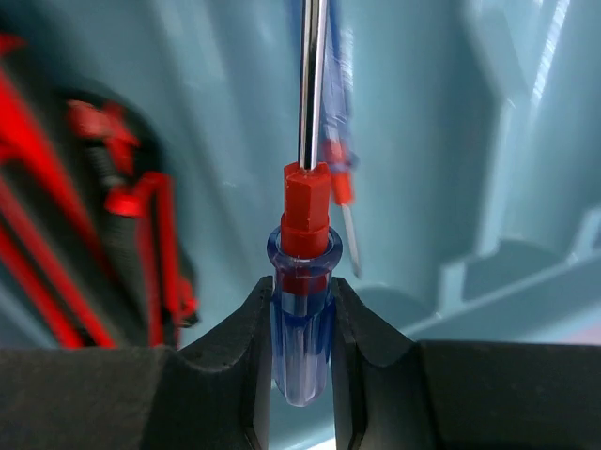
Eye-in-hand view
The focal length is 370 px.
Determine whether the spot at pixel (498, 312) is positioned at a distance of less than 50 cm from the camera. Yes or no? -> Yes
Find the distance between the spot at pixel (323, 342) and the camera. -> 12.7 cm
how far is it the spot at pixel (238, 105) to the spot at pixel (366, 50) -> 7.0 cm
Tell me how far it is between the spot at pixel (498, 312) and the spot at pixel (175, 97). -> 25.7 cm
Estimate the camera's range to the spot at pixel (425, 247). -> 24.3 cm
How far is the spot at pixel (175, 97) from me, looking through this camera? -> 16.4 cm
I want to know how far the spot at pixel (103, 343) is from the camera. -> 16.6 cm
